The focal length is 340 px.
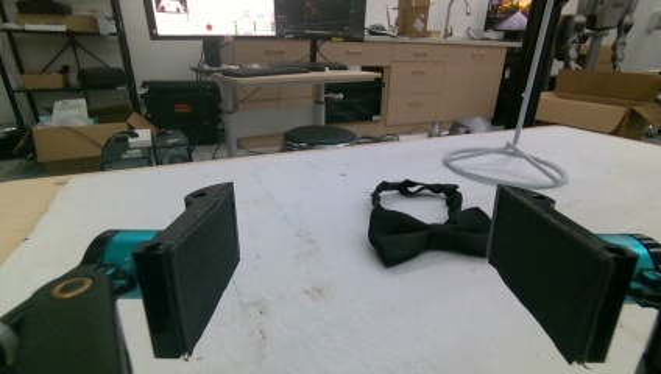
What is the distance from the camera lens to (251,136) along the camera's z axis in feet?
6.373

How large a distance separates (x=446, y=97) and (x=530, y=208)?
135.39 inches

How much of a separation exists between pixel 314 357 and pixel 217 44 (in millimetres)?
1813

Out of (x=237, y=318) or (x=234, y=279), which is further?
(x=234, y=279)

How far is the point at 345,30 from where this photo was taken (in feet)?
6.310

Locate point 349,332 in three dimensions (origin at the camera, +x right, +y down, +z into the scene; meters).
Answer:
(0.010, 0.075, 0.173)

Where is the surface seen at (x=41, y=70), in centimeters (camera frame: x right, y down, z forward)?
(-216.8, -87.1, 251.6)

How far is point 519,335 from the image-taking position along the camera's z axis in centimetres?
17.3

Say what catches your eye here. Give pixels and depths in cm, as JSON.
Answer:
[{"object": "dark shelf rack", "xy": [63, 53], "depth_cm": 253.2}, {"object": "round black stool", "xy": [317, 137], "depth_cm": 139.7}, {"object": "desk", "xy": [296, 77], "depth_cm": 147.8}]

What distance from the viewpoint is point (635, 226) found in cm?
28.4

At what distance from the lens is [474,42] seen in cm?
315.2

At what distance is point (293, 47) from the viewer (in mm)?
2535

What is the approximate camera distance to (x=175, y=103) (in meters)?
2.524

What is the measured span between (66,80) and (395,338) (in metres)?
3.040

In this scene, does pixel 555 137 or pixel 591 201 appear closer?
pixel 591 201

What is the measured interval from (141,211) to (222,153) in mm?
2088

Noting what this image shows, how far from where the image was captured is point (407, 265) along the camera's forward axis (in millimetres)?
226
